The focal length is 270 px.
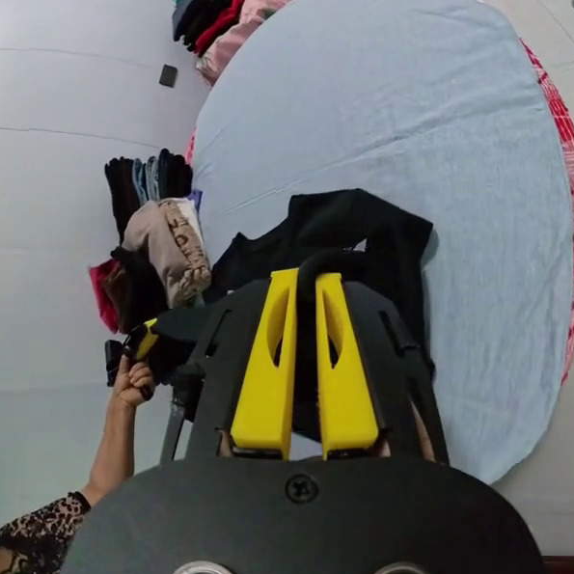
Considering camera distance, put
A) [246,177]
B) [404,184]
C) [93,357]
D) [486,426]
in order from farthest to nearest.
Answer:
[93,357]
[246,177]
[404,184]
[486,426]

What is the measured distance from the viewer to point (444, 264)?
0.275 meters

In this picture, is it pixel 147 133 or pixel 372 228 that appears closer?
pixel 372 228

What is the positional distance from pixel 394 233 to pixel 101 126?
155.4cm

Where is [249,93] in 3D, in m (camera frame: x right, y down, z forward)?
(-0.116, -0.553, 0.651)

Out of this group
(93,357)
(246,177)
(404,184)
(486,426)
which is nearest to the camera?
(486,426)

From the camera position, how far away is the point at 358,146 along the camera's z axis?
0.370 metres

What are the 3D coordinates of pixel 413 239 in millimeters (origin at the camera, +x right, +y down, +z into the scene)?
(150, -56, 294)

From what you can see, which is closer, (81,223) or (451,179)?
(451,179)

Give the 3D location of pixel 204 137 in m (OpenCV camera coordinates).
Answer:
(-0.323, -0.566, 0.910)

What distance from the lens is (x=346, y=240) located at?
373 millimetres

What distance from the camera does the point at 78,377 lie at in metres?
0.966

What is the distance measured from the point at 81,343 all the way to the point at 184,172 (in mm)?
872

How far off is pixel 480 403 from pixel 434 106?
0.366 metres

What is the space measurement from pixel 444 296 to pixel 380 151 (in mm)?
219

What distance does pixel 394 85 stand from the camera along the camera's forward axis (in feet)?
1.013

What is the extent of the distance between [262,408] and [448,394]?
289mm

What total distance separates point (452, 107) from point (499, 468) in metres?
0.436

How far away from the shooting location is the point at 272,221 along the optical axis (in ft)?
1.781

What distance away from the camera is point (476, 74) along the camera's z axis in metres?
0.214

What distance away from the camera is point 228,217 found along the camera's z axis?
2.325 ft

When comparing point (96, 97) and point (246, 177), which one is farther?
point (96, 97)

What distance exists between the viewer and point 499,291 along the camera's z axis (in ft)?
0.738
